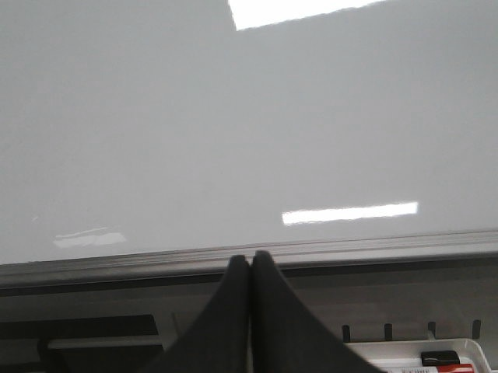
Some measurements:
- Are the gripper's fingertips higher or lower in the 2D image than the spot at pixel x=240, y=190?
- Lower
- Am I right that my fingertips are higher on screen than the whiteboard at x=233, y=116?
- No
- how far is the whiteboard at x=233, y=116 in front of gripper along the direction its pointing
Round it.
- 9 inches
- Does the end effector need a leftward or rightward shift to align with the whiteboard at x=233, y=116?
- Left
